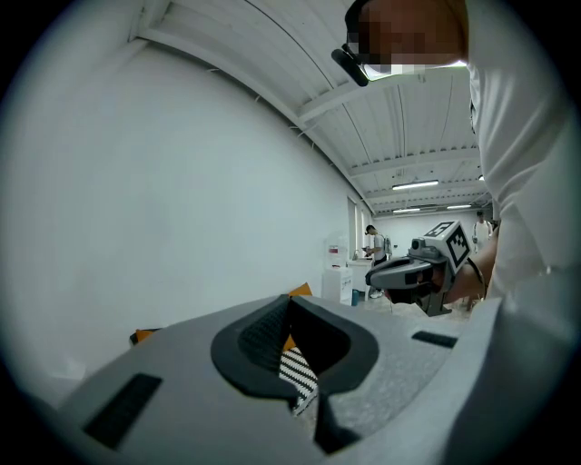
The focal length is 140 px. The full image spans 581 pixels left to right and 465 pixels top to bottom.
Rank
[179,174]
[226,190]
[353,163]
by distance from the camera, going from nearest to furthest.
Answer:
[179,174] → [226,190] → [353,163]

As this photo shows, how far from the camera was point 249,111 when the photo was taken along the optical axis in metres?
1.03

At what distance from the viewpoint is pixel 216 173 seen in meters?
0.85

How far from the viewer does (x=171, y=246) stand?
623 mm

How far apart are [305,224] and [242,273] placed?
36.87 inches

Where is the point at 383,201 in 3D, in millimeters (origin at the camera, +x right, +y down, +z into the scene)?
(3164, -1024, 4025)

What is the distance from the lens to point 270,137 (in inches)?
49.09

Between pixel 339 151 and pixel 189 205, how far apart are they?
274.8 cm

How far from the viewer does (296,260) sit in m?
1.47

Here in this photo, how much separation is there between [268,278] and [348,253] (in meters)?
1.30

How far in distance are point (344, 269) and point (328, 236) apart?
536mm

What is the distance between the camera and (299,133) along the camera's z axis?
1648 millimetres

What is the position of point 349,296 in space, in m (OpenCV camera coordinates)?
(0.898, 0.978, 1.830)

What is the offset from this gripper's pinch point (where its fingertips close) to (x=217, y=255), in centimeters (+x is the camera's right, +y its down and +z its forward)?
(-49.2, 10.9, 72.9)

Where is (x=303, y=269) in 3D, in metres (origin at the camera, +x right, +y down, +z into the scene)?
(0.160, 0.446, 1.559)

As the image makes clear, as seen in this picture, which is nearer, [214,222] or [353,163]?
[214,222]

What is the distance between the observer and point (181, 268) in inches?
25.76

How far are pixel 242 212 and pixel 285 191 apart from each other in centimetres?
56.9

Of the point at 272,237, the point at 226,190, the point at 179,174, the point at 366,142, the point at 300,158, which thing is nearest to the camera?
the point at 179,174

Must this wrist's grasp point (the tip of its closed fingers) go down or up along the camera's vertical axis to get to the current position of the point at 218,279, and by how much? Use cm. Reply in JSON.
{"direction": "down", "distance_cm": 27.0}

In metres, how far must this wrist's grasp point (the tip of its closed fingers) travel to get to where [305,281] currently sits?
1.57

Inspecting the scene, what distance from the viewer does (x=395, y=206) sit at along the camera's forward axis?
3902 millimetres

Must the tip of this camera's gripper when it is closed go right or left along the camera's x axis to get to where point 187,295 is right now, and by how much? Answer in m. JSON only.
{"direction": "left", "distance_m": 0.622}

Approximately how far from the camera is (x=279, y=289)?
1.24m

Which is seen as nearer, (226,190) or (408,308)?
(226,190)

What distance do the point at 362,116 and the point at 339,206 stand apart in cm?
157.2
